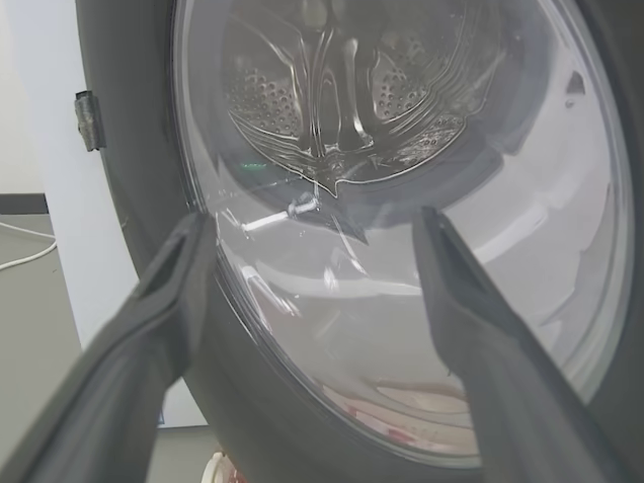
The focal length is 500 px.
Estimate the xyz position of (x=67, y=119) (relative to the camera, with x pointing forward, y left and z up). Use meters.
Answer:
(0.419, 0.217, 0.103)

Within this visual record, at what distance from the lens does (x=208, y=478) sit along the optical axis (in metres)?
0.46

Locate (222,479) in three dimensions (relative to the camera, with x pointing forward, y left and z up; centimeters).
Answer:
(49.2, 9.4, -22.3)

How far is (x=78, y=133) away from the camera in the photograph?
426 mm

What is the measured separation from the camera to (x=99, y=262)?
508mm

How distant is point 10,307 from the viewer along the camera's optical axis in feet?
2.88

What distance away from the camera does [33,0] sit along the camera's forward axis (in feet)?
1.21

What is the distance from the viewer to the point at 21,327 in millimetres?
840

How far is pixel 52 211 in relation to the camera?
47.1 cm

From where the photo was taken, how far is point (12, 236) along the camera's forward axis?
1042 millimetres

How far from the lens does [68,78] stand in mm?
399
